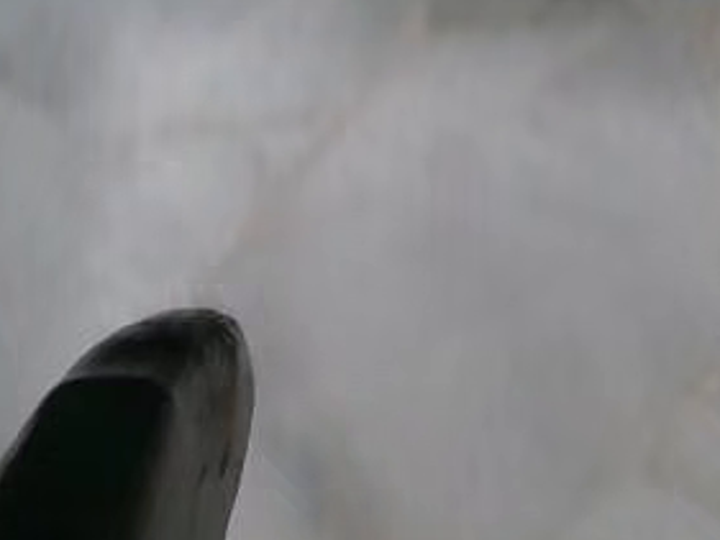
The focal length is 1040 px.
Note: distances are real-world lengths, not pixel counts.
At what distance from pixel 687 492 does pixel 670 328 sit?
0.098 m

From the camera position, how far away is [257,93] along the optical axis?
66.1 centimetres

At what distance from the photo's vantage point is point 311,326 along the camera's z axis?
64.2cm

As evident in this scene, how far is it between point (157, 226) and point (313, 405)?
151mm

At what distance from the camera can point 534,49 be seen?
0.651 metres

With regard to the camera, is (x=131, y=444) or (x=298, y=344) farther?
(x=298, y=344)

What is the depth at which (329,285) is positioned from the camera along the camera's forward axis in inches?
25.37

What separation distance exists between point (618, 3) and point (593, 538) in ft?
1.087

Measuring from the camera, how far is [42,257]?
65.9 cm

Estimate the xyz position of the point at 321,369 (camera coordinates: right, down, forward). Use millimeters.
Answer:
(-25, 62, 639)

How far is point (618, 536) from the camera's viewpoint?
0.619 m

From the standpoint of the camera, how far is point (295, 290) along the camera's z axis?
646 millimetres

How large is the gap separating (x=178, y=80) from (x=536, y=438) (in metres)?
0.321

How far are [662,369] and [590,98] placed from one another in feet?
0.567

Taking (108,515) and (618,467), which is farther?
(618,467)

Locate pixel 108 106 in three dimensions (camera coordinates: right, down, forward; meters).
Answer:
(-0.165, -0.107, 0.667)

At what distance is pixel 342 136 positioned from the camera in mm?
654

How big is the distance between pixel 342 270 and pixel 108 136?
17.5 cm

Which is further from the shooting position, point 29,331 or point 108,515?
point 29,331

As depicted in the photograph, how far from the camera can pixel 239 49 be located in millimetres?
665

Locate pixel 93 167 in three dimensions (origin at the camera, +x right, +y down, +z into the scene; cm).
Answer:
(-17.4, -6.6, 66.3)
